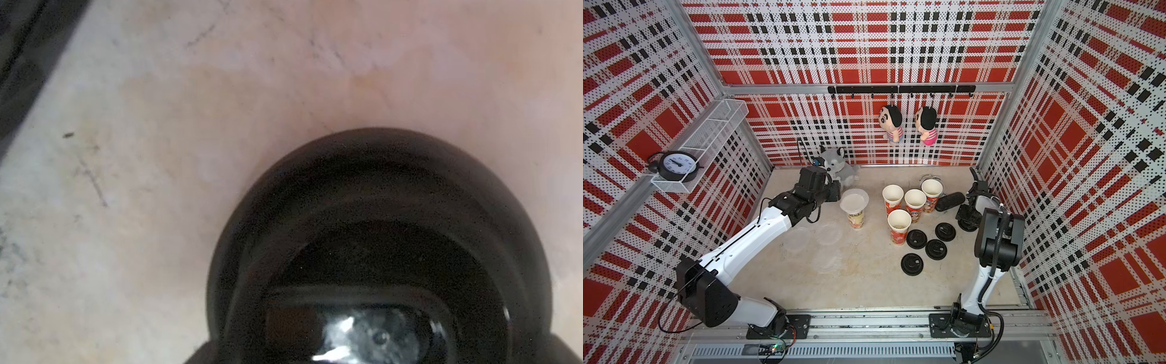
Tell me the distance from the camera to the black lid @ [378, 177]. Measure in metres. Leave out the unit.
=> 0.088
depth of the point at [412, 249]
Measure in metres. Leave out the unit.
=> 0.086
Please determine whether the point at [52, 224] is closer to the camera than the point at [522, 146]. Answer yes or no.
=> No.
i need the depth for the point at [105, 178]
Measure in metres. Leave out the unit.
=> 0.118
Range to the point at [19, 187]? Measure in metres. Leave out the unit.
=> 0.123
